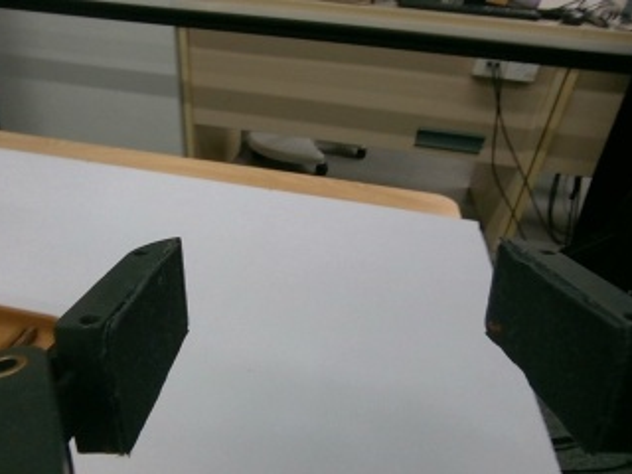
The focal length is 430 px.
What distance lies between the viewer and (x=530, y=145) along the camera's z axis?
52.36 inches

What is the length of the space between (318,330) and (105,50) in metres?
1.474

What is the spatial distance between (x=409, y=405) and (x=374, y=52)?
1.229m

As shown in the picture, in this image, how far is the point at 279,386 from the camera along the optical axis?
0.735 ft

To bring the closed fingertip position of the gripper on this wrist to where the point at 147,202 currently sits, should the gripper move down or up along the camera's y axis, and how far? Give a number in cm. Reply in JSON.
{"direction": "up", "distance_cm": 3.7}

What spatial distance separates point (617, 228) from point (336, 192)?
95.0 cm

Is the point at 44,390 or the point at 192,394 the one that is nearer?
the point at 44,390

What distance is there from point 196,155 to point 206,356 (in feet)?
4.728

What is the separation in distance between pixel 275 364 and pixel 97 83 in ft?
5.007

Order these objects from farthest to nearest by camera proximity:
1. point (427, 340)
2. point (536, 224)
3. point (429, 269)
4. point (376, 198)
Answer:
point (536, 224), point (376, 198), point (429, 269), point (427, 340)

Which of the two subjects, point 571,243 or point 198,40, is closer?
point 571,243

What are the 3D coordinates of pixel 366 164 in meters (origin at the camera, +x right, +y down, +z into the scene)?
(0.243, -0.350, 2.098)

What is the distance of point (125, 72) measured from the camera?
1401 millimetres

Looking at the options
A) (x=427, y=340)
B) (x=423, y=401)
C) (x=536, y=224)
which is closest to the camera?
(x=423, y=401)

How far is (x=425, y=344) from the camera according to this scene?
0.854ft

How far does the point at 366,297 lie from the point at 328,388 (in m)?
0.083

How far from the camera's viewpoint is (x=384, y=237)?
0.363m

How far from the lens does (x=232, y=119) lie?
4.857 ft

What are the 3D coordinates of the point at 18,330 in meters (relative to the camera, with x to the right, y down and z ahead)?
(-0.165, 0.052, 0.231)

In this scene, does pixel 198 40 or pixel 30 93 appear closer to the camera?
pixel 198 40

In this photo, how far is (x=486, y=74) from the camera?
123.5 cm

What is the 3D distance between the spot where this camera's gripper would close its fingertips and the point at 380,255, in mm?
232

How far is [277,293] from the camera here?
289 millimetres

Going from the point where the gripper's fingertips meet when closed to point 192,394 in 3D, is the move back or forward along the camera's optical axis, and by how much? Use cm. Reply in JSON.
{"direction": "forward", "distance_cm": 10.1}

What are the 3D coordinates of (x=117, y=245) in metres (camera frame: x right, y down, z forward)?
(-0.150, 0.007, 0.318)

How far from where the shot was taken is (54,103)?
150.2cm

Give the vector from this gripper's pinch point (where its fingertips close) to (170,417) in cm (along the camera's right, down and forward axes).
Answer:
(-7.4, 8.0, 8.9)
